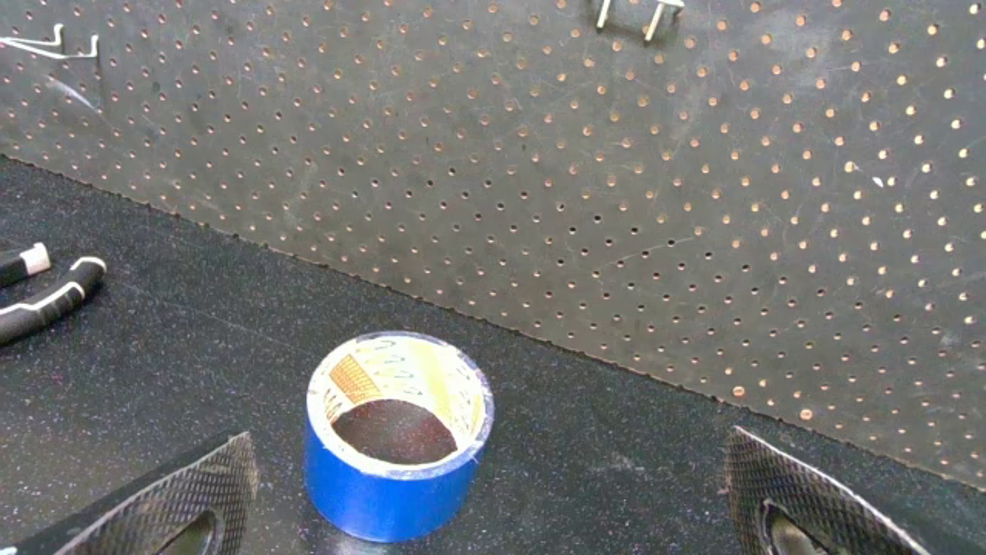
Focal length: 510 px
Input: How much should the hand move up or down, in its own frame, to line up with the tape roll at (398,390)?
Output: down: 12.3 cm
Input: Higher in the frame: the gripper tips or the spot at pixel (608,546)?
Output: the gripper tips
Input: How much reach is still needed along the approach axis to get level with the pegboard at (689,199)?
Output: approx. 23.5 cm
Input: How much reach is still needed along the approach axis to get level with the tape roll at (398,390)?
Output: approx. 15.7 cm
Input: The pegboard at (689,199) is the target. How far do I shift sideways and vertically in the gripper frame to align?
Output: right: 12.1 cm, down: 3.1 cm
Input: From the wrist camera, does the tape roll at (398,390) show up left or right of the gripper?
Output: left
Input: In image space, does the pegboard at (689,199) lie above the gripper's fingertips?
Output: yes
